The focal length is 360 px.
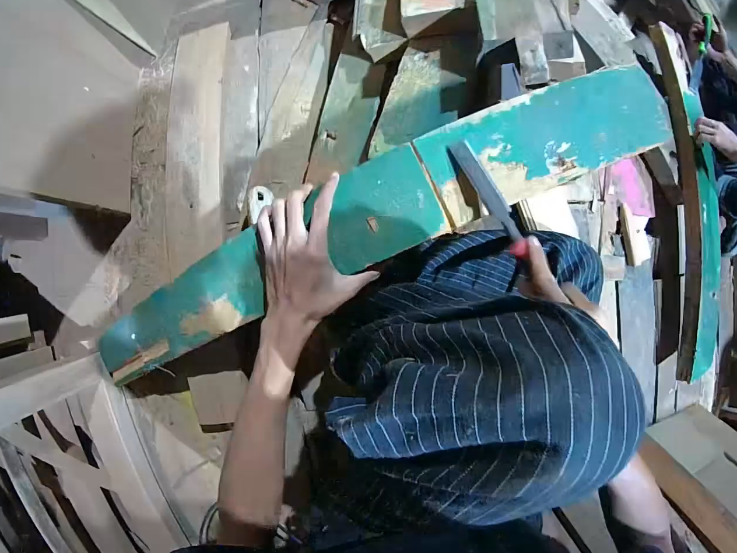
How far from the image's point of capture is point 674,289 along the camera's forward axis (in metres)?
0.668

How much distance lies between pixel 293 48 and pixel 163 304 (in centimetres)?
51.1

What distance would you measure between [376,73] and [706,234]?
77.5 cm

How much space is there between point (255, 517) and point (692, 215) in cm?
96.6

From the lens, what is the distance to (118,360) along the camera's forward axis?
1.614 feet

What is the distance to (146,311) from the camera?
0.453 metres

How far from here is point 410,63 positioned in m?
0.435

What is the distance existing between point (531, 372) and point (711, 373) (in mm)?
1075

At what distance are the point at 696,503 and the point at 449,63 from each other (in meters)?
0.862

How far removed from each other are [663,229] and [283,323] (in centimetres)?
91.4

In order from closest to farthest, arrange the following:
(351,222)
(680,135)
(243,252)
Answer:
(351,222)
(243,252)
(680,135)

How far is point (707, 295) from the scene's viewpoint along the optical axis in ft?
1.748

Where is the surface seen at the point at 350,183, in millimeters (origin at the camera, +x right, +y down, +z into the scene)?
(-20, -97, 367)

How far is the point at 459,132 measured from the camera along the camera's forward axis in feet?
1.083

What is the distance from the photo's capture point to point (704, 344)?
531 millimetres

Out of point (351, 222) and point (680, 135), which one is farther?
point (680, 135)

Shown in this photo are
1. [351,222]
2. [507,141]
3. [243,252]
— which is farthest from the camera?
[243,252]

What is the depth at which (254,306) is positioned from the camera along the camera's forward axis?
0.412 meters

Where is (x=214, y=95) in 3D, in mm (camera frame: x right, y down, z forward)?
(-271, -306, 517)

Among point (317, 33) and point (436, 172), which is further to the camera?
point (317, 33)

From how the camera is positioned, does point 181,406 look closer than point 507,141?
No

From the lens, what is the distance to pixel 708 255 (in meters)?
0.526

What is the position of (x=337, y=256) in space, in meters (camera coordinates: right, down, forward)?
(-0.032, -0.021, 0.373)
